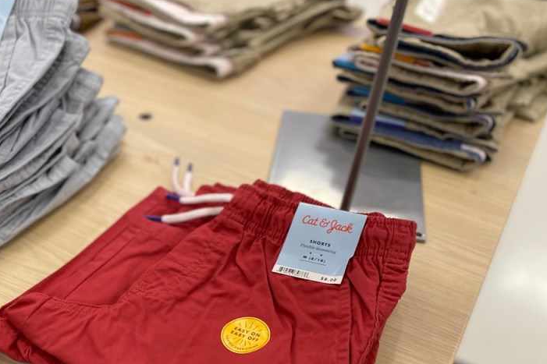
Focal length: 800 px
Question: What's the camera depth reading for the folded shorts stack at (197, 325)?
Answer: It's about 26.6 inches away.

Question: Find the depth of the beige folded garment at (239, 54).
Answer: Somewhere near 42.8 inches.

Question: Please report the distance between the lens and the size label tag at (320, 244).
Answer: Somewhere near 27.7 inches.

Question: Give me the range from the camera to the elastic waistband at (284, 205).
Answer: It's about 28.5 inches away.

Question: So how far away from us is point (21, 264) in this picture?
Answer: 31.0 inches.

Question: Can you tell if point (371, 315) is closer to the camera than point (156, 48)?
Answer: yep

Question: how far apart the size label tag at (320, 244) and point (371, 315)
Answer: 3.1 inches

Question: I want to know how far point (449, 82) is from the camera.
Answer: Depth: 34.0 inches.

